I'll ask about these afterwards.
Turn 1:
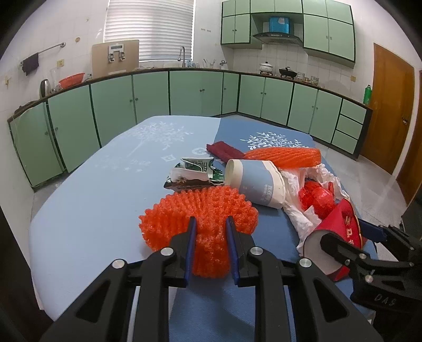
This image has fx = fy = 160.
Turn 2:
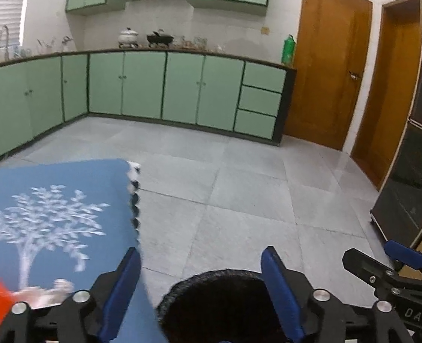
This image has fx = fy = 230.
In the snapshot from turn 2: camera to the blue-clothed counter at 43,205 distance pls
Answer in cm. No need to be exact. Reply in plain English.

Maybe 26 centimeters.

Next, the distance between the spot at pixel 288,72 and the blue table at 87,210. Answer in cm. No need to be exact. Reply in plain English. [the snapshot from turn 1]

Somewhere around 268 centimeters.

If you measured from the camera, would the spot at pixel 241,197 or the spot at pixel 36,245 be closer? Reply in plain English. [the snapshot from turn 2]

the spot at pixel 36,245

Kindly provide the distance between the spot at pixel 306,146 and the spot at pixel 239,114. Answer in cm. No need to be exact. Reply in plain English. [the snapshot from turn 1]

~245 centimeters

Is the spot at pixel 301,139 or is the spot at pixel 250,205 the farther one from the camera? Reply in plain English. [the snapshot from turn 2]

The spot at pixel 301,139 is further away.

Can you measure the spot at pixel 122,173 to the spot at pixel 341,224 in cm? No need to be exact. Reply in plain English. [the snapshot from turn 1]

Straight line: 32 centimeters.

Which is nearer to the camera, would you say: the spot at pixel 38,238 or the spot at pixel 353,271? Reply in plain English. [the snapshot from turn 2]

Pretty sure it's the spot at pixel 353,271.

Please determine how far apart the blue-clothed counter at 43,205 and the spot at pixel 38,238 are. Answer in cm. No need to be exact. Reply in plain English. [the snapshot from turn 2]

Best guess: 7 centimeters.

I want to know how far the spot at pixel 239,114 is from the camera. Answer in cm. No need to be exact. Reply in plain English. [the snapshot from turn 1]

I'd say 261 centimeters.

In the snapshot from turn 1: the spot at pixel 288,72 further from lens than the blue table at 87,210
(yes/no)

Yes.

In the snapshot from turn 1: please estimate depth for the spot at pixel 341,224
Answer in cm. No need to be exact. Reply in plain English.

Depth: 11 centimeters.

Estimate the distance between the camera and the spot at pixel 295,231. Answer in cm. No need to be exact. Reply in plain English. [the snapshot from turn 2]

Somewhere near 108 centimeters.

